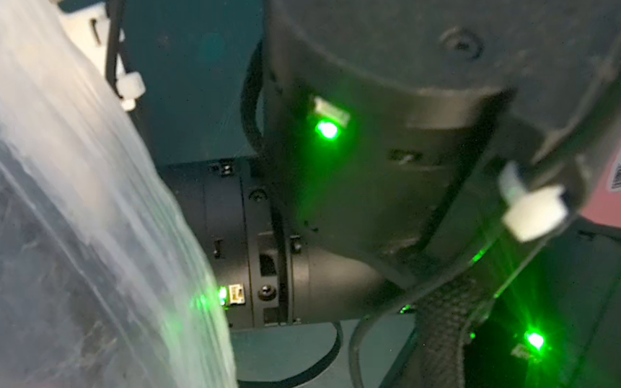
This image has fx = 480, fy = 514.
**How far from the camera would you say pixel (262, 261) is? Give it in millimeters. No need to be exact. Leave out the unit.**
147

**what depth is pixel (319, 382) at
Give it in millimeters. No need to be exact. Leave out the unit.**
298

**Give the 3D distance separating pixel (278, 94) and pixel (480, 84). Give it in millimeters. No need to be exact. Leave out the unit.**
35

**What depth would a depth sensor at the camera report for pixel (319, 54)? Give it in millimeters. No need to be exact. Leave out the unit.**
77

**Find the distance between pixel (547, 3) and the camera. Give it in millimeters. No need to be exact. Leave out the unit.**
81

**Checking: how far is pixel (278, 94) from my camera right now? Give it in millimeters. No need to be exact. Leave out the unit.**
92

**Find the distance between pixel (480, 84) and the camera. Give it in millimeters. No need to be exact. Leave out the unit.**
77

